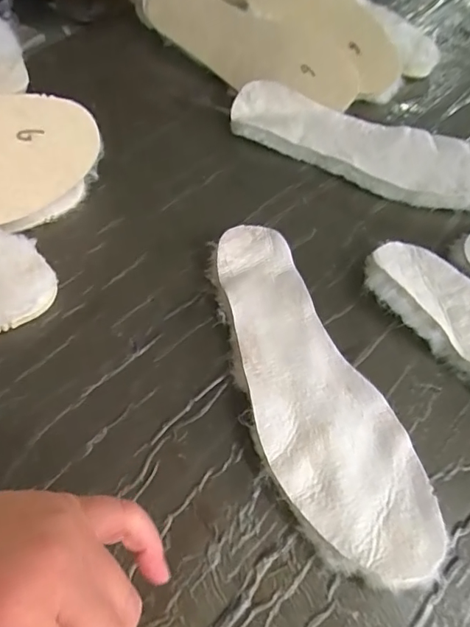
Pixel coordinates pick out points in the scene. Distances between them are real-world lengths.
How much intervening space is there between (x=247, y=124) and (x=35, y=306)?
0.285 metres

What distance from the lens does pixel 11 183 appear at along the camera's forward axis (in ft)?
1.288

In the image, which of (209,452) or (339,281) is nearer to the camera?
(209,452)

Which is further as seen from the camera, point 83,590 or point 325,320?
point 325,320

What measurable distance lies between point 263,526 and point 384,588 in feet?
0.246

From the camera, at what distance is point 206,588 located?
292 millimetres

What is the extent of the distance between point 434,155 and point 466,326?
7.83 inches

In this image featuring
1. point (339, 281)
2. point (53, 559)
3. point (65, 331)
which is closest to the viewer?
point (53, 559)

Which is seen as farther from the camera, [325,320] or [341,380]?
[325,320]

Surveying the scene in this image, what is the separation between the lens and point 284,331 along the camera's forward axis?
37.6 centimetres

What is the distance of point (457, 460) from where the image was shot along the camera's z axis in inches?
13.62

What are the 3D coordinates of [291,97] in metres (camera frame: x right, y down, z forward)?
(0.059, -0.227, 0.512)

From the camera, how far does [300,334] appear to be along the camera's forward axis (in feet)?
1.233

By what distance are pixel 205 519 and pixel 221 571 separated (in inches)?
1.17

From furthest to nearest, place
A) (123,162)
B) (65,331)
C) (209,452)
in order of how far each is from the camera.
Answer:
(123,162) → (65,331) → (209,452)

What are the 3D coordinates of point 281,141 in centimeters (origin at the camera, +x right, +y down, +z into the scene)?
(4.6, -17.5, 50.0)

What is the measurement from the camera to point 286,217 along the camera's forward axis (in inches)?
18.17

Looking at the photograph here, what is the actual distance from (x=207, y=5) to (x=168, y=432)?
0.495 meters

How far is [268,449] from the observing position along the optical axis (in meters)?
0.322

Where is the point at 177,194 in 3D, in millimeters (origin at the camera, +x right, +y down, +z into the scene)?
(-55, -114, 468)

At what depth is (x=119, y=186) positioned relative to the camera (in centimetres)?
46.7

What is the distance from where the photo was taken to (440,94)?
1.868 feet

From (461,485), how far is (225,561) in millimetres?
162
